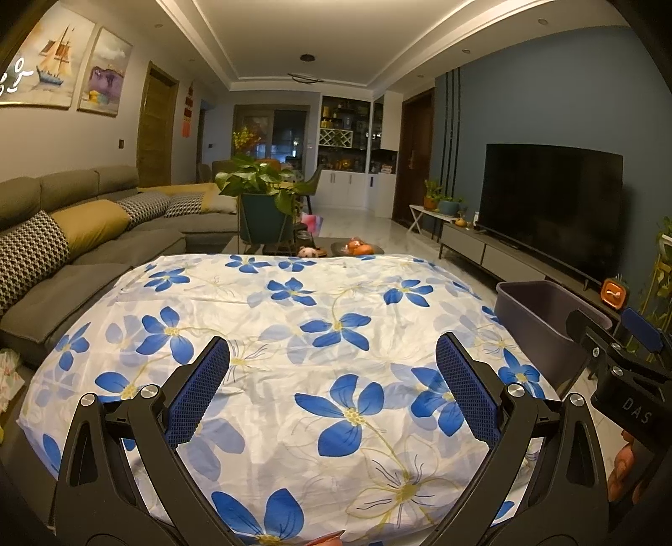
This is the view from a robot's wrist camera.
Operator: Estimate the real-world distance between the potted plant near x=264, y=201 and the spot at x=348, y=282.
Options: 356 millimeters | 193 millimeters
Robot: 356 millimeters
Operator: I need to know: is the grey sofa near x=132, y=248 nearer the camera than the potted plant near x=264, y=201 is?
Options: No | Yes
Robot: No
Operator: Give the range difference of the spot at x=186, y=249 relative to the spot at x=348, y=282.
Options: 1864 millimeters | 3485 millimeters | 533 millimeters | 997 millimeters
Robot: 997 millimeters
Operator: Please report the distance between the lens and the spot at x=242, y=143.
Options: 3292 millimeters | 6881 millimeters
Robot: 3292 millimeters
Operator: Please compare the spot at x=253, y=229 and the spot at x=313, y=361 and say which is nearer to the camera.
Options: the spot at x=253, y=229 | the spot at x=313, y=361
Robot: the spot at x=313, y=361
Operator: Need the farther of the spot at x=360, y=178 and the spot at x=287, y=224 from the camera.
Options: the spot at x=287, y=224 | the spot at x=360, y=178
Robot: the spot at x=360, y=178
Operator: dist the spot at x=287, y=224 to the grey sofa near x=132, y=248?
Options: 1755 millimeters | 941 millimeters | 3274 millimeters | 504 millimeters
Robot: 941 millimeters
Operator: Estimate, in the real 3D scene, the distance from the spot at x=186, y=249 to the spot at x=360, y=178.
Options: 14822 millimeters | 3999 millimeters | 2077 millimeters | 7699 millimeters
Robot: 3999 millimeters
